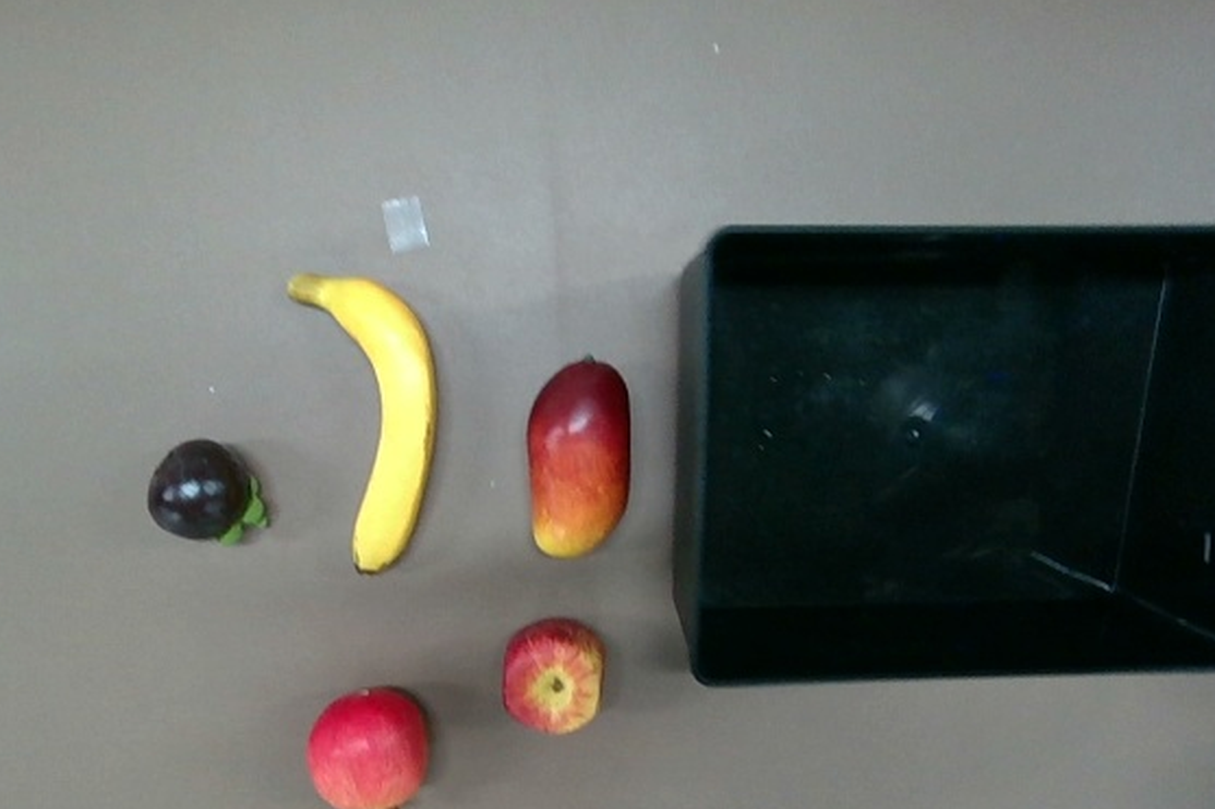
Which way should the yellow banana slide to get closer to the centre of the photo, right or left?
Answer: right
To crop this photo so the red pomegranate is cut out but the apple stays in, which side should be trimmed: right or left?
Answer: left
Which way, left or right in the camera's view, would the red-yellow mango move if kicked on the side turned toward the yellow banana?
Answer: right
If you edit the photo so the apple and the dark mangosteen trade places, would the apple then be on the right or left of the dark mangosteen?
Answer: left
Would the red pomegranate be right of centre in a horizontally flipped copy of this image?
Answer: yes
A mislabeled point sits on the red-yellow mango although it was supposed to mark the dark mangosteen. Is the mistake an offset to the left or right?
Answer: right
